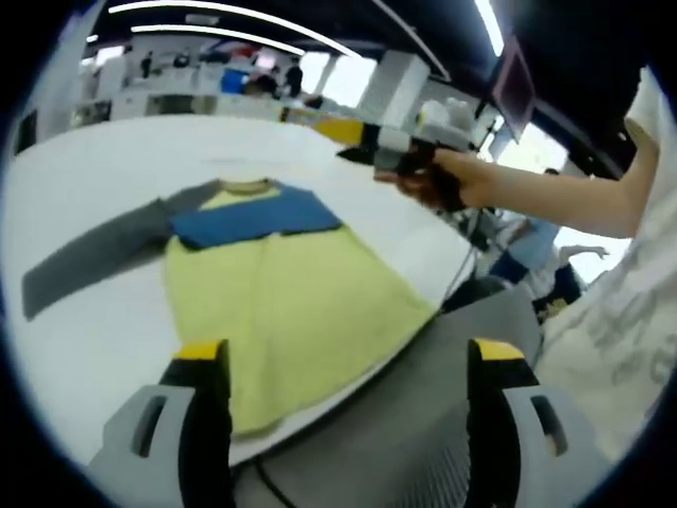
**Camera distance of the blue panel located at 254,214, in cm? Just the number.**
36.5

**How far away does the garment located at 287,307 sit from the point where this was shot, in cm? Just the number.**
25.8

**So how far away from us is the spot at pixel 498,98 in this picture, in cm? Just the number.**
55.4

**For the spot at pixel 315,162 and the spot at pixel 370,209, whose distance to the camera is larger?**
spot at pixel 315,162

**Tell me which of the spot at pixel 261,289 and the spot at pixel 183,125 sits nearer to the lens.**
spot at pixel 261,289

